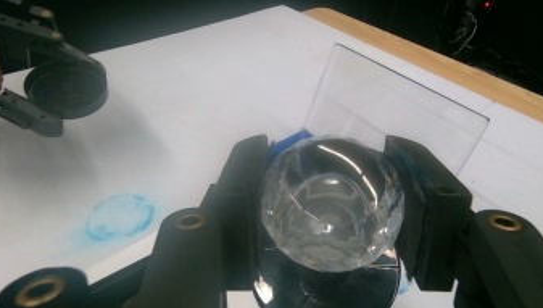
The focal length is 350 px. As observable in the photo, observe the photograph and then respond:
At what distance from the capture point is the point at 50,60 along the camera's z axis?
289mm

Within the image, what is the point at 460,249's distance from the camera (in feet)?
0.239

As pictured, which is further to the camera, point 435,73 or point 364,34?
point 364,34

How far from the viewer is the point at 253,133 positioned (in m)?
0.347

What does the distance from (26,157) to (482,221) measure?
36.8 cm

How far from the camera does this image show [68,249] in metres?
0.253

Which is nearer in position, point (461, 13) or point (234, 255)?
point (234, 255)

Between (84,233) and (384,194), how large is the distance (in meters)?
0.245

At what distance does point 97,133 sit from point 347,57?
0.813ft

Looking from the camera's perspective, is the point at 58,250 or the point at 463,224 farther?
the point at 58,250

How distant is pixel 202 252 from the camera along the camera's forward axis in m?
0.064

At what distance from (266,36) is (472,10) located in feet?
5.333

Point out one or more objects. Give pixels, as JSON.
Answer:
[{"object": "clear faceted glass-knobbed stamp", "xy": [329, 202]}]

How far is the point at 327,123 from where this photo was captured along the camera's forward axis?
0.304 m

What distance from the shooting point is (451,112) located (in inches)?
8.81

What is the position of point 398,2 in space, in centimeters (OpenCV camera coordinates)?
(51.8, -61.6, 138.4)

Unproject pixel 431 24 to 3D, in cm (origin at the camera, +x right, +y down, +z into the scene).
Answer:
(66.7, -53.8, 141.1)

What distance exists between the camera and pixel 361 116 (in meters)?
0.280
